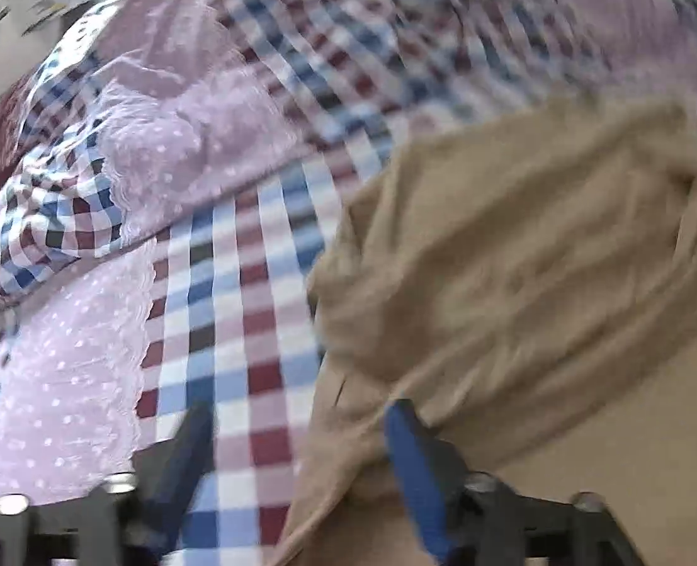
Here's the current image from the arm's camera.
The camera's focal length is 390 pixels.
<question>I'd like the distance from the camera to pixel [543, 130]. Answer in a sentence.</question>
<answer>In camera coordinates, pixel [543, 130] has a depth of 34 cm.</answer>
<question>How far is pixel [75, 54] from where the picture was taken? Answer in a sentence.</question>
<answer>Pixel [75, 54] is at a depth of 45 cm.</answer>
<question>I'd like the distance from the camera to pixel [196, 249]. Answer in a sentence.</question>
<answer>From the viewpoint of this photo, pixel [196, 249] is 34 cm away.</answer>
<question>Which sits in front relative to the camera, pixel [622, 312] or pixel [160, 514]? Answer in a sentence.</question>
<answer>Between pixel [622, 312] and pixel [160, 514], the one that comes first in depth is pixel [160, 514].</answer>
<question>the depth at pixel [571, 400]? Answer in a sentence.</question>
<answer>The range from the camera to pixel [571, 400] is 17 cm.</answer>
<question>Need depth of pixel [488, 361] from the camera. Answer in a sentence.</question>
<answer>The distance between the camera and pixel [488, 361] comes out to 19 cm.</answer>
